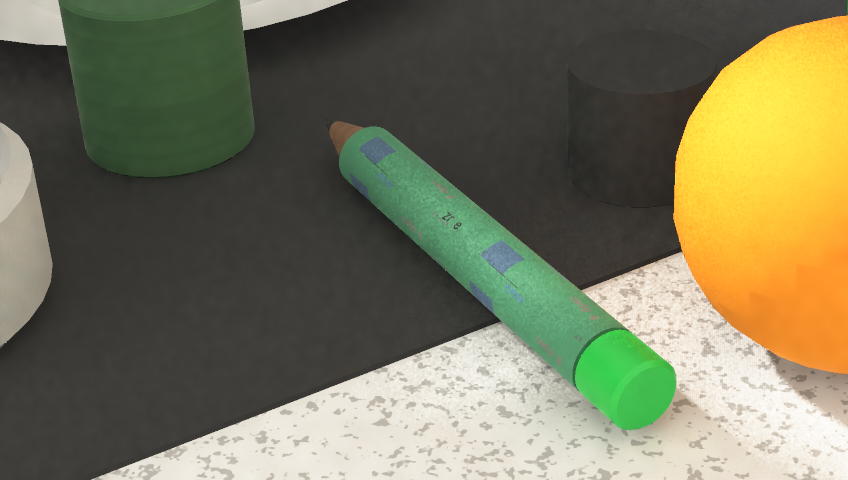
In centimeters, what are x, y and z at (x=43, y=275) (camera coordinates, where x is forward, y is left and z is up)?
(37.1, 8.7, -0.8)

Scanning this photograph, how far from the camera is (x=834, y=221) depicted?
0.30 m

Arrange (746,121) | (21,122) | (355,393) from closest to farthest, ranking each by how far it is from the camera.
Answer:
(746,121) < (355,393) < (21,122)

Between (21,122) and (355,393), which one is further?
(21,122)

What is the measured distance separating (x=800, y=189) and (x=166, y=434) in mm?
136

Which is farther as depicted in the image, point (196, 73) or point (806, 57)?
point (196, 73)

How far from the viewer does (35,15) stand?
1.626 feet

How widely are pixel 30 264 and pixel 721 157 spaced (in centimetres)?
15.5

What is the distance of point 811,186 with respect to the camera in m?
0.30

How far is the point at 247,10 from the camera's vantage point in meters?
0.49

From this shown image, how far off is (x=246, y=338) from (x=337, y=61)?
0.14 m

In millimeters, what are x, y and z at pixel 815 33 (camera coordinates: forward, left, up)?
(323, -78, 41)

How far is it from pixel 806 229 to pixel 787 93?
0.03m

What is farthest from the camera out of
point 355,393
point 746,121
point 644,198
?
point 644,198

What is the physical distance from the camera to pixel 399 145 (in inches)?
15.77

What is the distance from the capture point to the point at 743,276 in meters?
0.32

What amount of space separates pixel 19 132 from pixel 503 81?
13.7 centimetres

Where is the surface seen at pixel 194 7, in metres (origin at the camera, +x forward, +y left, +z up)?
(0.404, 0.057, 0.058)

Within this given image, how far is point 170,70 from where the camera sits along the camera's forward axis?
0.41 m

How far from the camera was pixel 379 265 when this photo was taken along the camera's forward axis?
383 mm

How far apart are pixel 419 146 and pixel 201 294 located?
0.09 meters

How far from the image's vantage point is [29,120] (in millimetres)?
457

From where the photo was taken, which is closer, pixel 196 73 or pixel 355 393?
pixel 355 393
